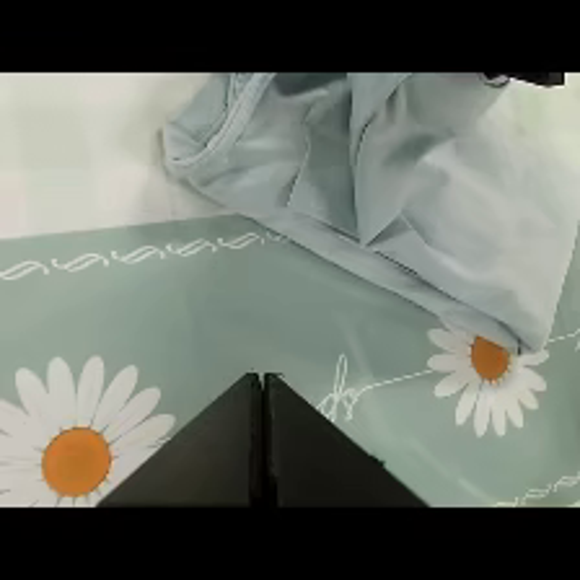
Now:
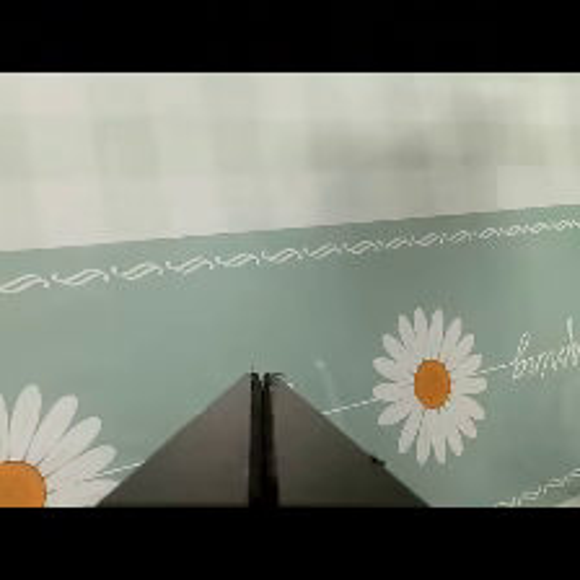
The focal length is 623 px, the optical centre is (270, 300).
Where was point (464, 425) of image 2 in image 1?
[525, 397]
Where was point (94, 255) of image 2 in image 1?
[149, 233]
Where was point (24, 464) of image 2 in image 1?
[90, 431]
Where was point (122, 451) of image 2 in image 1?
[181, 419]
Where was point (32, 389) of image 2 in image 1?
[96, 360]
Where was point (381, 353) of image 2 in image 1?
[436, 325]
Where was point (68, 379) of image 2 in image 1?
[128, 351]
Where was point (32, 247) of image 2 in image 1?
[91, 227]
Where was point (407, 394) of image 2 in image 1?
[464, 366]
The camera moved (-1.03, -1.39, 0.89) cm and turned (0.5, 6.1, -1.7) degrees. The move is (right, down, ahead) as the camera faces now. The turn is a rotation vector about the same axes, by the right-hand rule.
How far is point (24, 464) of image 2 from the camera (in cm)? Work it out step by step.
In image 1: (90, 431)
Lens distortion: small
Without the rotation = (90, 431) rotated by (-0.5, -6.1, 1.7) degrees = (11, 435)
Disparity in y = 435 - 464 = -29 px
Pixels from centre = 435 - 300 = 135 px
Depth = (focal length · move down - pixels from centre · move ahead) / disparity = (623 · (-1.39) - 135 · 0.89) / (-29) = (-865.97 - 120.15) / (-29) = -986.12 / (-29) = 34.0 cm
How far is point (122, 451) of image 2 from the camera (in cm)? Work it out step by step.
In image 1: (181, 419)
Lens distortion: small
Without the rotation = (181, 419) rotated by (-0.5, -6.1, 1.7) degrees = (108, 424)
Disparity in y = 424 - 451 = -27 px
Pixels from centre = 424 - 300 = 124 px
Depth = (focal length · move down - pixels from centre · move ahead) / disparity = (623 · (-1.39) - 124 · 0.89) / (-27) = (-865.97 - 110.36) / (-27) = -976.33 / (-27) = 36.2 cm
